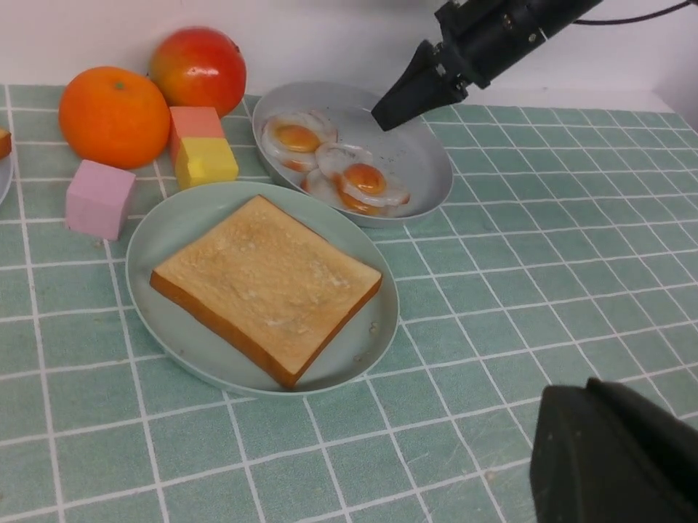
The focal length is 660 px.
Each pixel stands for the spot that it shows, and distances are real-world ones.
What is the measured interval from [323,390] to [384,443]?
2.13 inches

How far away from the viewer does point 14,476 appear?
34.5 cm

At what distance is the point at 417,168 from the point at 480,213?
3.19 inches

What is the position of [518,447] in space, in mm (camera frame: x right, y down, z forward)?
(122, 135, 480)

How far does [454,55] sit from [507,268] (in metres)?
0.215

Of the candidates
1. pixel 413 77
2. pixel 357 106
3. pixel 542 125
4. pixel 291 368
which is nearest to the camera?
pixel 291 368

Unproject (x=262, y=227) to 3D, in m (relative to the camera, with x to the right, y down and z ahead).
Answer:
(-0.065, -0.025, 0.493)

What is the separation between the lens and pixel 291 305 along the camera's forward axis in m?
0.446

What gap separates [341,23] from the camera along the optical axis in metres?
0.627

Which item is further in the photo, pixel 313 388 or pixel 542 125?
pixel 542 125

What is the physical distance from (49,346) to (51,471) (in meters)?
0.085

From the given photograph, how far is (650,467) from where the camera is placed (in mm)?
90

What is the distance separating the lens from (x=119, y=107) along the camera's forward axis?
487 millimetres

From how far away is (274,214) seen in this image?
501 millimetres

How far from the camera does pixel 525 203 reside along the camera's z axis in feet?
2.407

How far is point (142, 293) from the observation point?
447 millimetres

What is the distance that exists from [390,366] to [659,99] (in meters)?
0.745

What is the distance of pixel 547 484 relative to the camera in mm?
109

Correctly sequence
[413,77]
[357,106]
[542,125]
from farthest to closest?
[542,125] > [357,106] > [413,77]

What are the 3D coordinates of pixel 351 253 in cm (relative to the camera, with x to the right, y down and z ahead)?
(0.2, -0.6, 53.7)

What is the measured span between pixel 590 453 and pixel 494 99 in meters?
0.823

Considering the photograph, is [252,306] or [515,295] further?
[515,295]

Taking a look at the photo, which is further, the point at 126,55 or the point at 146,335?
the point at 126,55
